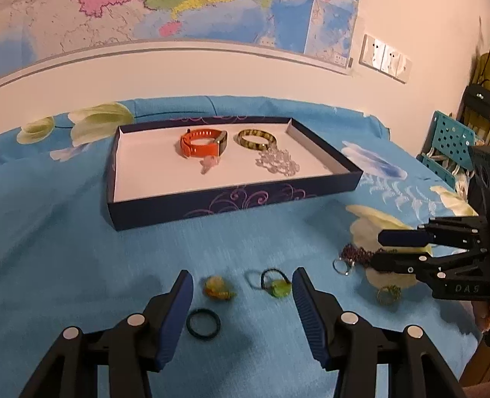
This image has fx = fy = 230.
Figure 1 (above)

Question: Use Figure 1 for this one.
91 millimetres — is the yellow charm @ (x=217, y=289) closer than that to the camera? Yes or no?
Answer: no

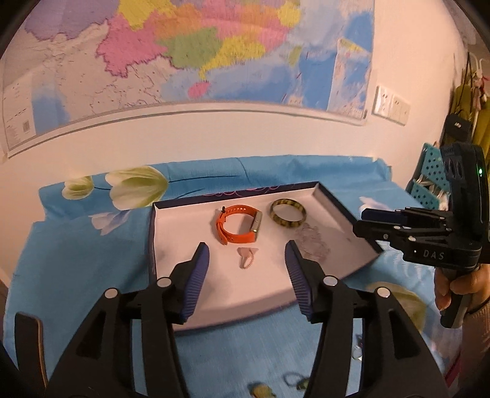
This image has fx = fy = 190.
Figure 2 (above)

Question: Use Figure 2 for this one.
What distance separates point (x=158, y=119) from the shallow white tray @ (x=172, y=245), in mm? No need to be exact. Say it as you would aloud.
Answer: two hundred eight millimetres

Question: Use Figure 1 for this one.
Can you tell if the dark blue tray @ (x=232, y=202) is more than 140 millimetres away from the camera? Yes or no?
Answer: yes

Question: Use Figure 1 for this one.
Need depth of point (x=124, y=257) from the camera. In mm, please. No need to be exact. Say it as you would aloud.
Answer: one hundred sixty-four millimetres

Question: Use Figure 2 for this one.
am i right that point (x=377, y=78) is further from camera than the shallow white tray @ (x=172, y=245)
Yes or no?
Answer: yes

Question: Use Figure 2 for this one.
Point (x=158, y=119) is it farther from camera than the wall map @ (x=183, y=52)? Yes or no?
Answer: yes

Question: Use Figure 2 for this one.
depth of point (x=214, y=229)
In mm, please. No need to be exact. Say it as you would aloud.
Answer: two hundred sixty-three millimetres

